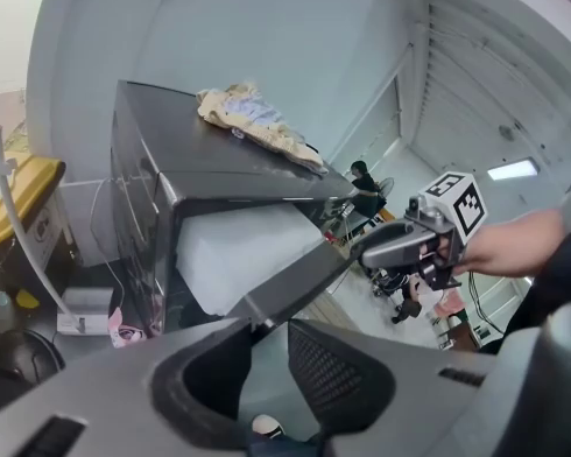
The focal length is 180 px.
Prompt: Looking at this photo, is the spot at pixel (244, 163) farther from the camera than the spot at pixel (162, 268)?
Response: yep

Prompt: The spot at pixel (261, 203) is how far from the camera? Roughly is fine.
Response: ~7in

Prompt: Estimate depth: the spot at pixel (325, 309). Roughly is fine.
Response: ~67in

Prompt: How far away from the viewer does the spot at pixel (318, 79) sit? Roughly is fine.
Response: ~39in

Prompt: What distance separates the spot at pixel (356, 318) from the camera? Roughly is fine.
Response: ~78in

Prompt: distance from camera to the spot at pixel (339, 288)? Roughly is fine.
Response: ~85in

Prompt: In three-dimensional space, how far apart are the spot at pixel (162, 268) and the spot at pixel (339, 288)? Roughly is fine.
Response: ~91in

